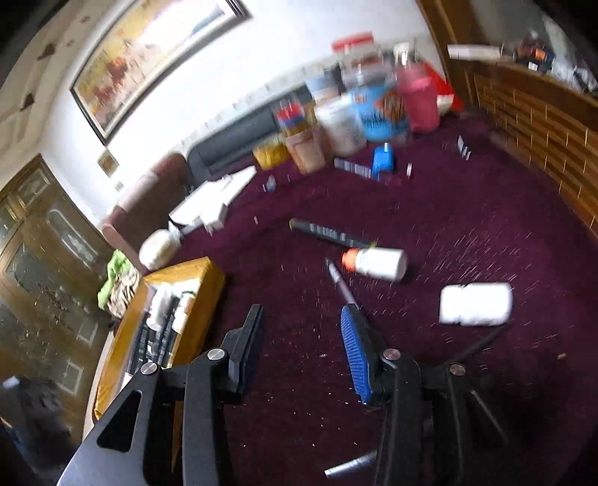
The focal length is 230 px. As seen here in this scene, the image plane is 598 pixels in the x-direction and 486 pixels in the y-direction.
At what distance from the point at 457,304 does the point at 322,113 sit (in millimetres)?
417

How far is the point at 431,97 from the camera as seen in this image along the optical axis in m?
0.317

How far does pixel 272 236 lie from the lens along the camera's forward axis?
36.3 centimetres

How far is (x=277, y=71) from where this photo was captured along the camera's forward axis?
1.261 meters

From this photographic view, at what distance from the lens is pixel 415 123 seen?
0.367 m

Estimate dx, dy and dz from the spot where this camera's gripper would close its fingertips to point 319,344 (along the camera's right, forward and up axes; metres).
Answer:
(0.017, 0.081, -0.052)

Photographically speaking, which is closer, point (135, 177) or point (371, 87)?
point (371, 87)

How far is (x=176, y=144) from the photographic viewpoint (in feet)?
5.480

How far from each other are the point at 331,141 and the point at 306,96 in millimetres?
1122

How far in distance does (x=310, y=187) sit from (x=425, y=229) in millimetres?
235

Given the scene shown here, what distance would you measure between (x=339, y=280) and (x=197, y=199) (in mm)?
601

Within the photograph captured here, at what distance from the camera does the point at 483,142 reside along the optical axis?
262 mm

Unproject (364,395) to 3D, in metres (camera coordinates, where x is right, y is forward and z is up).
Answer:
(0.021, 0.064, -0.048)

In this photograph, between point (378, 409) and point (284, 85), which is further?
point (284, 85)

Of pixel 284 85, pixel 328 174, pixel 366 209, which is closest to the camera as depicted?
pixel 366 209

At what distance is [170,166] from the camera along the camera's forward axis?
1.572 m

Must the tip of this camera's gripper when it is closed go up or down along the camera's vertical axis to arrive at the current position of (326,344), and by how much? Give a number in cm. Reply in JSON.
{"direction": "down", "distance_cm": 5.1}

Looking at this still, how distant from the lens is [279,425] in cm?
16.7

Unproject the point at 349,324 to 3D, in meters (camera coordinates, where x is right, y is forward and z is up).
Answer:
(0.022, 0.098, -0.032)

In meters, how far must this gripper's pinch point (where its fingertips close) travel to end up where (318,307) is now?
0.114

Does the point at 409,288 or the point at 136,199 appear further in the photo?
the point at 136,199

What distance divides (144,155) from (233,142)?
1.097 metres

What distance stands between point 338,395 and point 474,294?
0.140 m

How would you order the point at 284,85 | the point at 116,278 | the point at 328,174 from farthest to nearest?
the point at 116,278 > the point at 284,85 > the point at 328,174

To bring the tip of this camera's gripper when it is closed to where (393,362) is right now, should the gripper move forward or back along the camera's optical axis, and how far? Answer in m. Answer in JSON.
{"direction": "back", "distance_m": 0.059}

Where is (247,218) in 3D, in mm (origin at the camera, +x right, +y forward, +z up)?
(-105, 444, 68)

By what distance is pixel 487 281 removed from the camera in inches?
6.48
